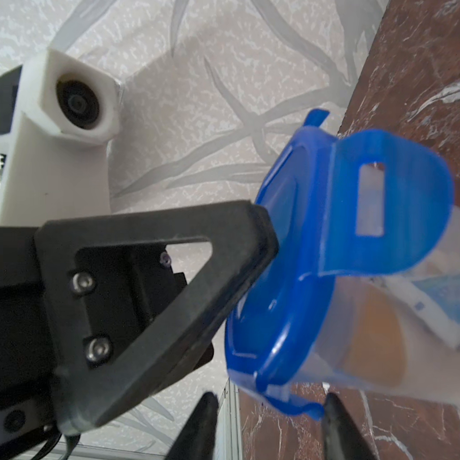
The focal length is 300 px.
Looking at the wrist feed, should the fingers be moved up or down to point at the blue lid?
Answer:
Looks like up.
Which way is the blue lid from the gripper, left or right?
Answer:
Right for the blue lid.
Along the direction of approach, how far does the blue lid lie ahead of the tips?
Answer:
Around 1.9 centimetres forward.
